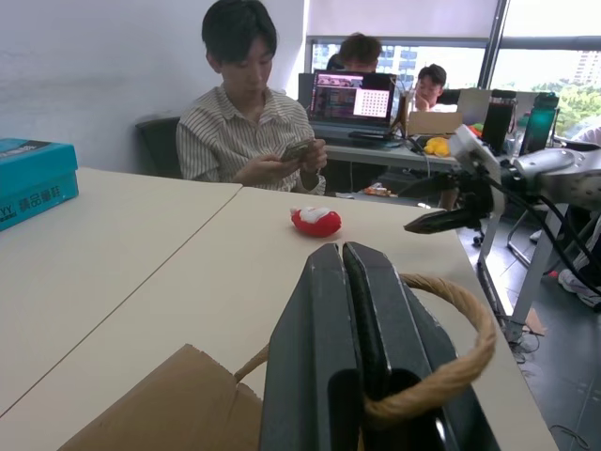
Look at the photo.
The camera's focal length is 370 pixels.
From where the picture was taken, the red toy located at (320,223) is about 57 cm away.
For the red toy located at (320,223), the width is 4 cm.
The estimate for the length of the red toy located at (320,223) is 8 cm.
